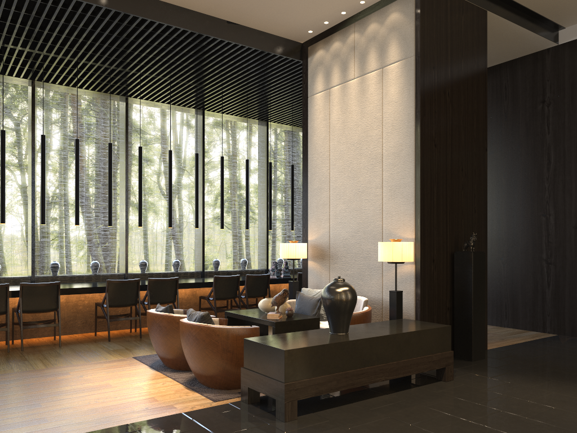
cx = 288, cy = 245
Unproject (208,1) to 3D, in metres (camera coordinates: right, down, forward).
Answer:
(-0.96, -2.91, 5.94)

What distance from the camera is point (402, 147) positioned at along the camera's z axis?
18.5ft

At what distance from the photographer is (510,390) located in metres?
4.37

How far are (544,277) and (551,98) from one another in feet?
8.57

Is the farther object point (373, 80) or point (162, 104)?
point (162, 104)

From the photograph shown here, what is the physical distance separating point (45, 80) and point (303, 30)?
4.35 m

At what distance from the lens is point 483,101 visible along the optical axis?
20.0ft

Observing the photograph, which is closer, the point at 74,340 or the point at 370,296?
the point at 370,296

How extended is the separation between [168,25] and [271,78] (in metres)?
2.21

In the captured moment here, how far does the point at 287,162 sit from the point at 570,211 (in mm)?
20684

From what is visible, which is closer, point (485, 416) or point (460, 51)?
point (485, 416)

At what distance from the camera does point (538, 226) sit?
7.42 meters

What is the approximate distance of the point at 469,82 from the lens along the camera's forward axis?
5.94 metres

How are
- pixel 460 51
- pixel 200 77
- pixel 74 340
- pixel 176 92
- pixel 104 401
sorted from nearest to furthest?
1. pixel 104 401
2. pixel 460 51
3. pixel 74 340
4. pixel 200 77
5. pixel 176 92

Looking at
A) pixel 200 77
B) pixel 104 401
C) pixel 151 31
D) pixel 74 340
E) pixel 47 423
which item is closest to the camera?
pixel 47 423

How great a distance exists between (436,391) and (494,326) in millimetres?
4164

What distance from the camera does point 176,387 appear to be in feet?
14.8

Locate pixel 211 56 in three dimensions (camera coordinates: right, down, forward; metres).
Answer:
(-1.08, -2.66, 7.02)

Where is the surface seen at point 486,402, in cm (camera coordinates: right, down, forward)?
(161, 127, 404)

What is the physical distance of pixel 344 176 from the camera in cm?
645

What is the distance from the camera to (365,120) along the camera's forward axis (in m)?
6.12

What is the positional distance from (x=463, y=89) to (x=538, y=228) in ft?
9.09

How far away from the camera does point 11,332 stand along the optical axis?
675cm
